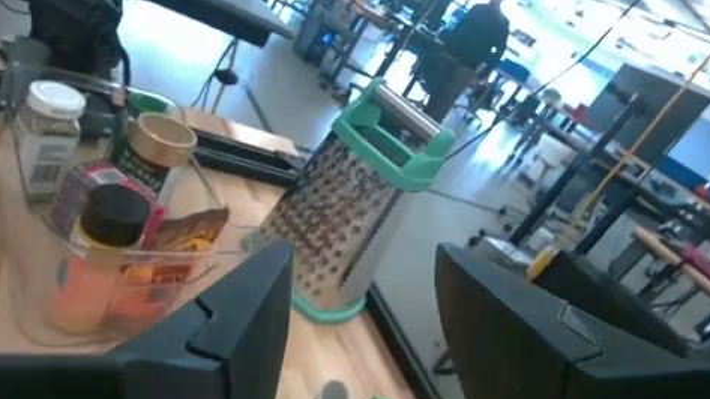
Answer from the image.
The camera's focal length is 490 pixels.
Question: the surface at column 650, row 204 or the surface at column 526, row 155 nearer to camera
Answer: Between the surface at column 650, row 204 and the surface at column 526, row 155, the one that comes first in depth is the surface at column 650, row 204.

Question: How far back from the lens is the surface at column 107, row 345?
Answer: Relative to the camera, the surface at column 107, row 345 sits at a depth of 37.4 centimeters.

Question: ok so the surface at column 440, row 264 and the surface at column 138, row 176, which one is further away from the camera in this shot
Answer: Comparing the surface at column 138, row 176 and the surface at column 440, row 264, the more distant object is the surface at column 138, row 176.

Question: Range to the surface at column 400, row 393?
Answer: The camera sees the surface at column 400, row 393 at a depth of 52.0 centimeters.

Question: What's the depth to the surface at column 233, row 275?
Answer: The camera is separated from the surface at column 233, row 275 by 8.4 centimeters.

